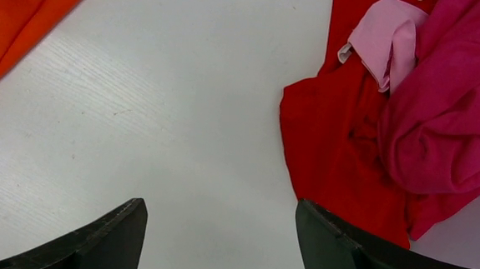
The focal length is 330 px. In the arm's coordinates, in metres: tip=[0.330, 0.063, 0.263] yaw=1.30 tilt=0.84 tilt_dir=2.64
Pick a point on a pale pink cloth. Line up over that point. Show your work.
Pale pink cloth: at (382, 38)
Spot straight below the gripper: (170, 169)
Offset right in the picture: about 0.232 m
Offset up in the picture: about 0.147 m
Picture right, in the arm's axes = (cos(yaw), sin(yaw)) = (cos(1.30), sin(1.30)) = (0.267, 0.964)
Picture up, in the arm's axes = (-sin(yaw), cos(yaw)) = (-0.964, 0.267)
Move = offset right * picture right + offset up * picture up = 0.232 * (0.267, 0.964) + 0.147 * (-0.964, 0.267) = (-0.080, 0.263) m
Goal = tip + move = (0.330, 0.063) + (-0.080, 0.263) = (0.250, 0.326) m
Distance to move = sqrt((-0.080)^2 + 0.263^2) = 0.275 m
Lined up to begin with (within 0.02 m)? 0.275 >= 0.02, so no
